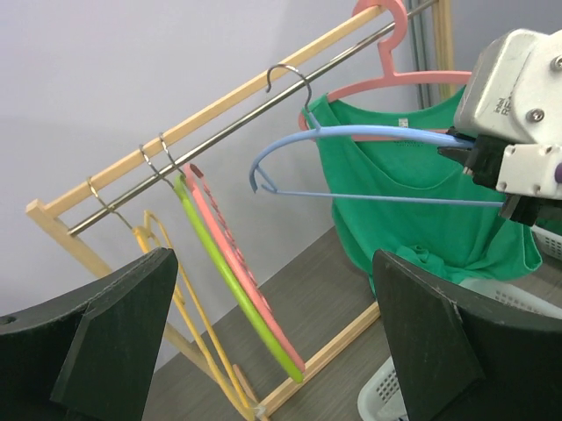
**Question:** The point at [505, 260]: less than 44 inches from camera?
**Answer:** yes

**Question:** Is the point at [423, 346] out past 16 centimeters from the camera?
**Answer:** no

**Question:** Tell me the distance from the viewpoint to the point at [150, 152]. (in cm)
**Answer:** about 37 centimeters

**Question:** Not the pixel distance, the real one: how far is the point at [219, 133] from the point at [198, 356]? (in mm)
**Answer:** about 339 millimeters

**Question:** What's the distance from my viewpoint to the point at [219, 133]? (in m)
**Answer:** about 0.39 meters

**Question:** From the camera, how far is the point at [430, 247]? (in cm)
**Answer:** about 72 centimeters

